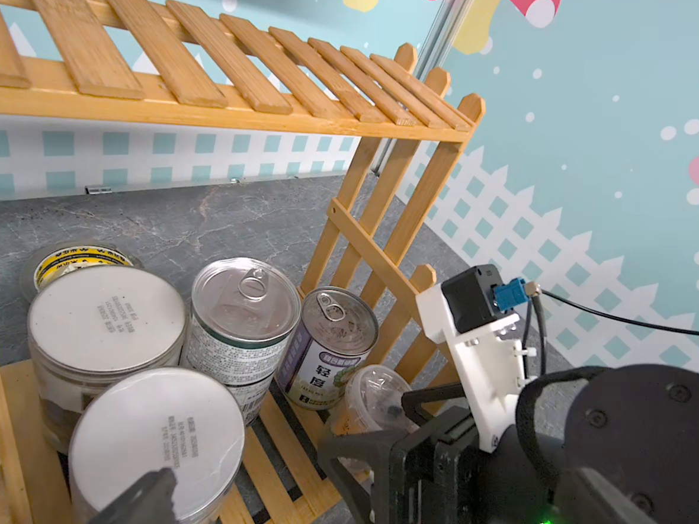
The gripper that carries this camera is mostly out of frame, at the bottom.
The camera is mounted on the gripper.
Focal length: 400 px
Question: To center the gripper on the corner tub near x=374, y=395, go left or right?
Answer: Right.

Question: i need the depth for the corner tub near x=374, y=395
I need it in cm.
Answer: 32.9 centimeters.

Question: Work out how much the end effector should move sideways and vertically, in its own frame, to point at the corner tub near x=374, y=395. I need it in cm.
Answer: 1.1 centimeters right, 14.6 centimeters down.

